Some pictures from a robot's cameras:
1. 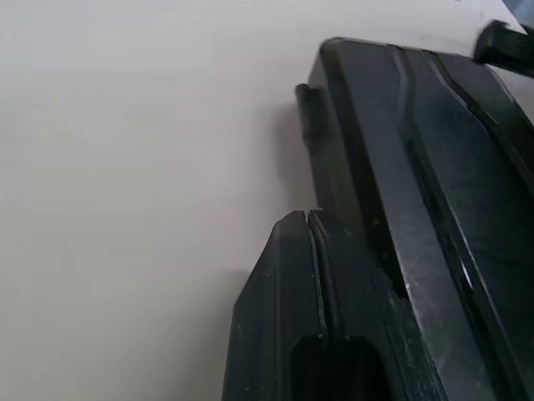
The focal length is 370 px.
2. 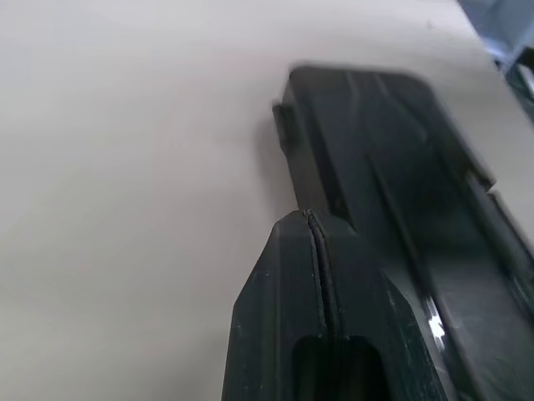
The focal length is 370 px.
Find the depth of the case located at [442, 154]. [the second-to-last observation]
~11.1cm.
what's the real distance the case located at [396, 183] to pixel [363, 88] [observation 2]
~5.6cm.
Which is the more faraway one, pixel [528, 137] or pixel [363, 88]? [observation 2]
Pixel [528, 137].
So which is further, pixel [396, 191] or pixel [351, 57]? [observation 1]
Pixel [351, 57].
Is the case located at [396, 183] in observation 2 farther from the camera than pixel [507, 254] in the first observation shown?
Yes.
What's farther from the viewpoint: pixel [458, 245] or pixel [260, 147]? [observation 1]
Pixel [260, 147].
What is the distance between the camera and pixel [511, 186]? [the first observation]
~10.9cm.
